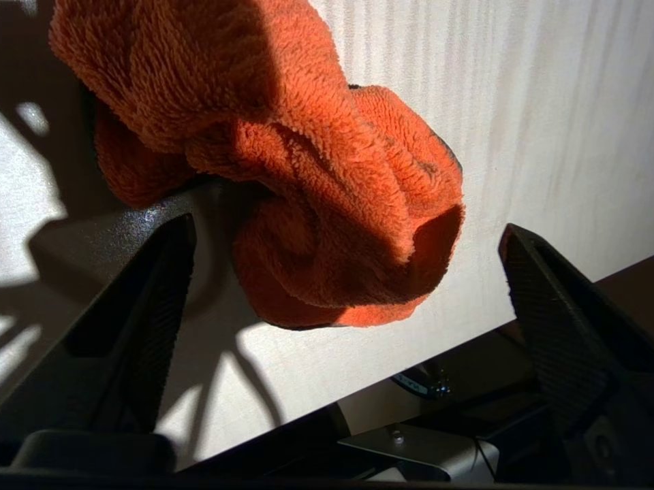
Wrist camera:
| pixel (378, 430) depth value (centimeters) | 39.4 |
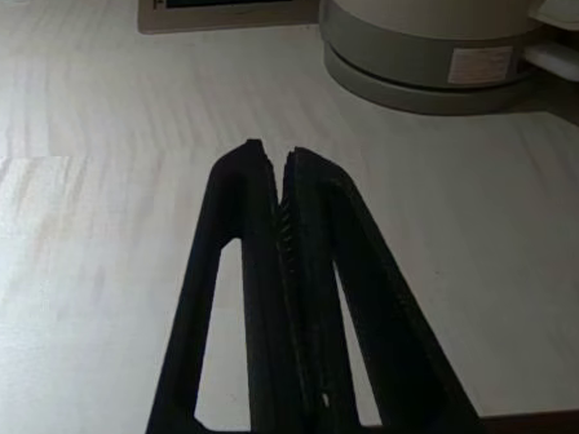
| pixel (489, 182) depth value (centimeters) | 45.5 |
